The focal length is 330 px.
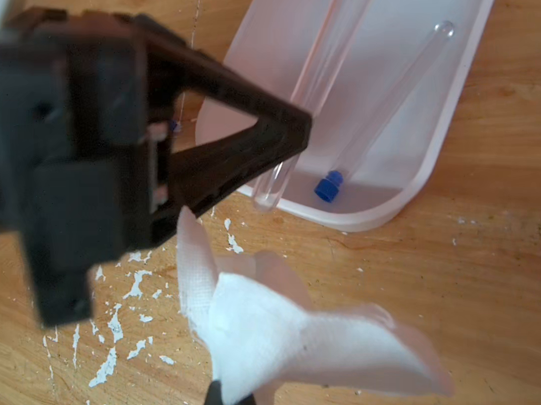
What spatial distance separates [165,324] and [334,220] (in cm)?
17.7

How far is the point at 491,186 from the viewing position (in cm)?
24.4

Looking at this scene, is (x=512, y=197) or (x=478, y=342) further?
(x=512, y=197)

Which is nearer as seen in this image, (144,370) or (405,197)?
(405,197)

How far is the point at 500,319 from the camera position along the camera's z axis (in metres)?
0.218

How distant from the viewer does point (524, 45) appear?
26.8 centimetres

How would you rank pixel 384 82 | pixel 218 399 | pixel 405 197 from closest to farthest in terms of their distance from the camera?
pixel 218 399, pixel 405 197, pixel 384 82

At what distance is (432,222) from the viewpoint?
247 mm

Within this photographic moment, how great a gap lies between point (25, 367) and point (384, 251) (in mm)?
358

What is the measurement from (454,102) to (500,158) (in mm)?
75

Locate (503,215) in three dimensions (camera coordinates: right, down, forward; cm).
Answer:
(14.8, 0.8, 23.6)

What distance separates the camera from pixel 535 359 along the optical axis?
207mm

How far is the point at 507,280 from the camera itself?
0.733 ft

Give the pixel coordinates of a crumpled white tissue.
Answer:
(279,329)

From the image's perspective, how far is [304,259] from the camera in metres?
0.264

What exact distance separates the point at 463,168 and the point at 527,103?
58 mm

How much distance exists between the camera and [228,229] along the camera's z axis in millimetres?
292

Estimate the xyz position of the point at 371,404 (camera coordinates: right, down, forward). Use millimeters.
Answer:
(62, 120, 220)
